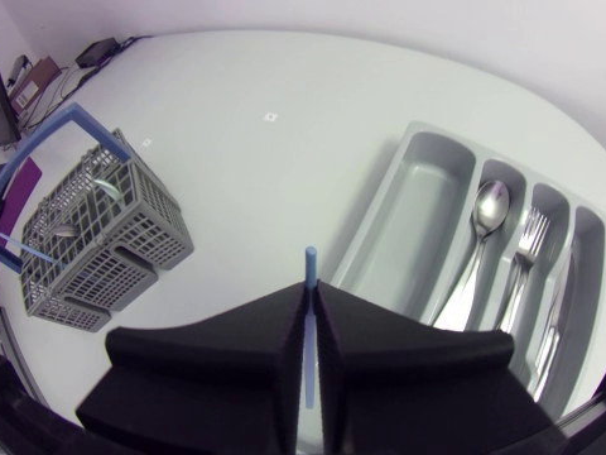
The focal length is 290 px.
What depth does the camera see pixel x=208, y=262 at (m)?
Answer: 0.325 m
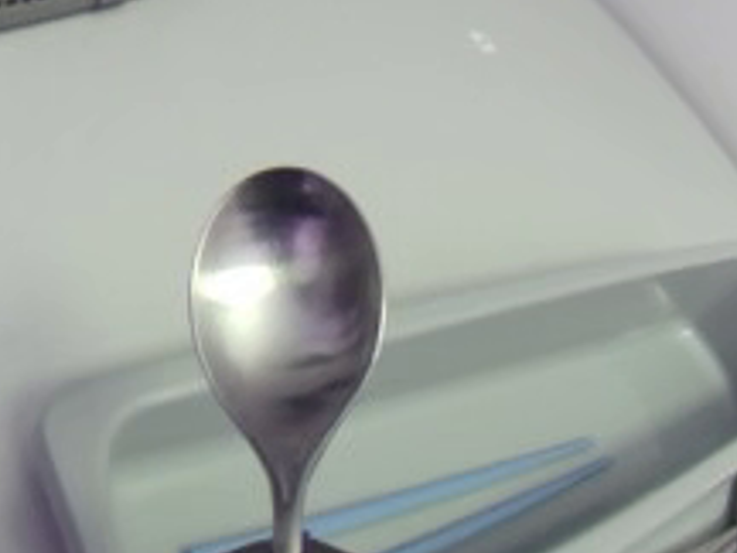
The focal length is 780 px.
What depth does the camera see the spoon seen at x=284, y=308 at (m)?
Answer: 0.100 m
